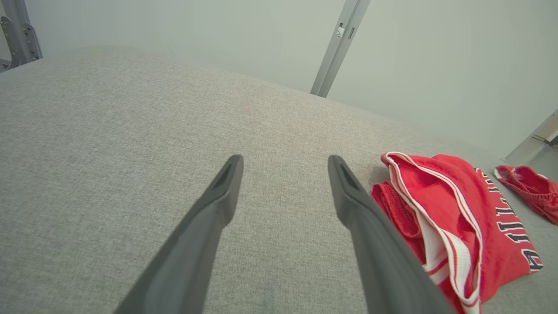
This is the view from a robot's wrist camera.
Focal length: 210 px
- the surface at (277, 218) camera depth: 185 mm
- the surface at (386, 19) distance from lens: 644 mm
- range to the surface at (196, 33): 645 mm
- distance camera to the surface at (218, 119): 264 mm
